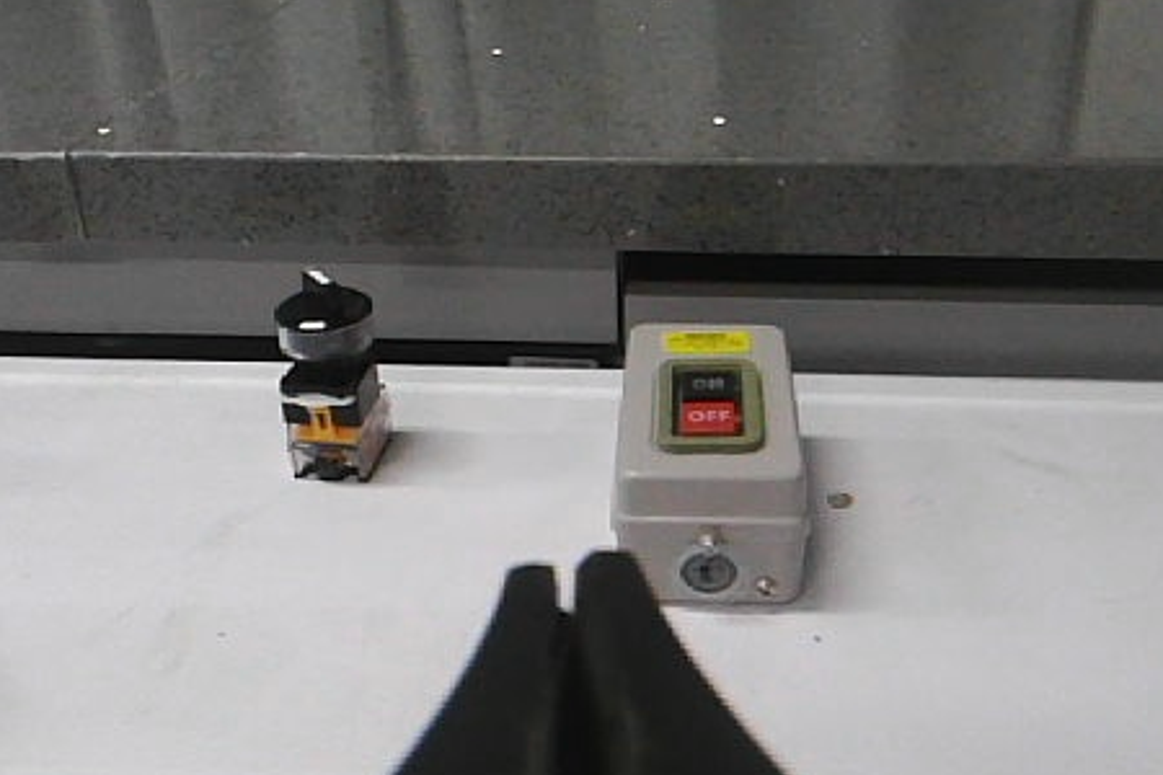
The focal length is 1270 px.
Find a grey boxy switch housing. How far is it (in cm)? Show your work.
Pixel: (709, 455)
Edge pixels: (616, 463), (802, 463)
Size in the image = 802 - 616 = 186 px
True size ≈ 5.5 cm
Distance from the camera = focal length · true size / size in the image = 1270 · 5.5 / 186 = 37.6 cm
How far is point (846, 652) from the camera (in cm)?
37.6
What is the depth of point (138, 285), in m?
0.552
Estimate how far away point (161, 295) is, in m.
0.553
